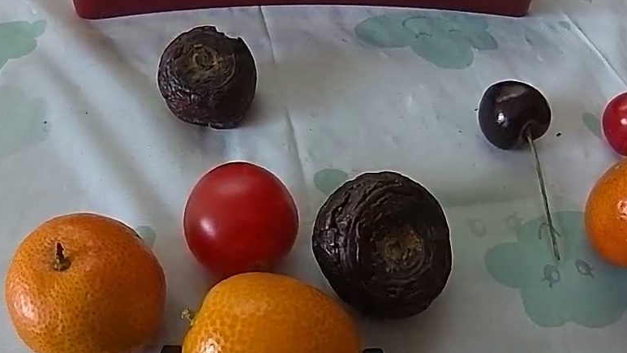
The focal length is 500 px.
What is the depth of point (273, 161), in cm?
16.5
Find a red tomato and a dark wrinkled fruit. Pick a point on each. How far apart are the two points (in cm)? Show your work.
Red tomato: pixel (242, 217), depth ~ 12.6 cm
Dark wrinkled fruit: pixel (382, 247), depth ~ 12.4 cm
Difference across the image ~ 3.6 cm
Depth difference = 12.6 - 12.4 = 0.2 cm
Straight-line distance = sqrt(difference across the image**2 + depth difference**2) = sqrt(3.6**2 + 0.2**2) = 3.6 cm
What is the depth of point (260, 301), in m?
0.11
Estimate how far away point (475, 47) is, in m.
0.20
